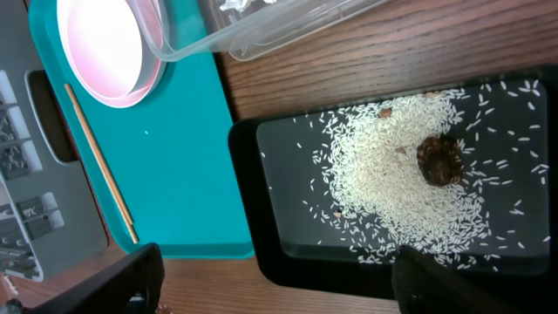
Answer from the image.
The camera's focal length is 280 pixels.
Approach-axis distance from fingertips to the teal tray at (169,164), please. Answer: 274 millimeters
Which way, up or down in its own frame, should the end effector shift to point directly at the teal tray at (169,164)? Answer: down
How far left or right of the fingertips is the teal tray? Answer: 149 millimeters left
